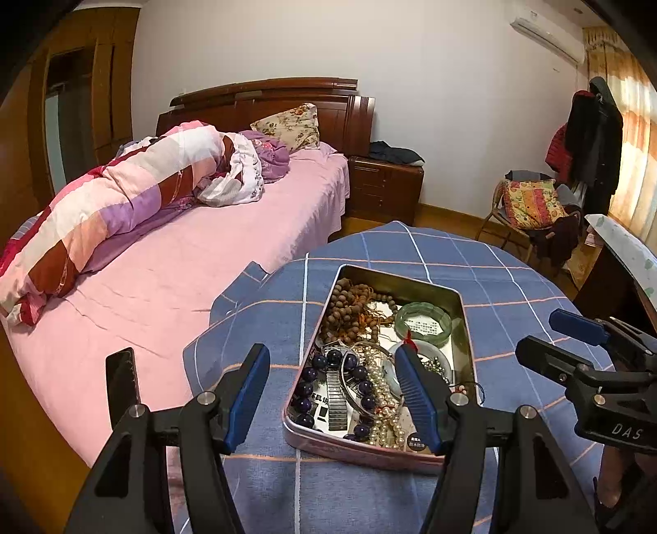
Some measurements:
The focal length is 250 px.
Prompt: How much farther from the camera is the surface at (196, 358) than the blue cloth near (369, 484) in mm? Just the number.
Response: 154

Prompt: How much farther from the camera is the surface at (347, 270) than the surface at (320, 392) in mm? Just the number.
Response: 89

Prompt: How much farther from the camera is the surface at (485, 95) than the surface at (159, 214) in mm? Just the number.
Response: 614

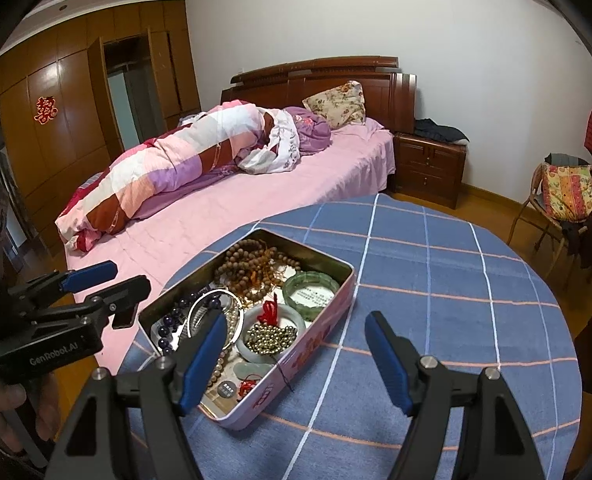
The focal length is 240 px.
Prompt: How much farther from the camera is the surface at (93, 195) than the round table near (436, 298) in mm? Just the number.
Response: 454

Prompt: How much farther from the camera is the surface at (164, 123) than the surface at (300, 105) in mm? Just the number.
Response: 498

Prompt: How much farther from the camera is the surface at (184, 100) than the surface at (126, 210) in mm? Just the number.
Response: 1698

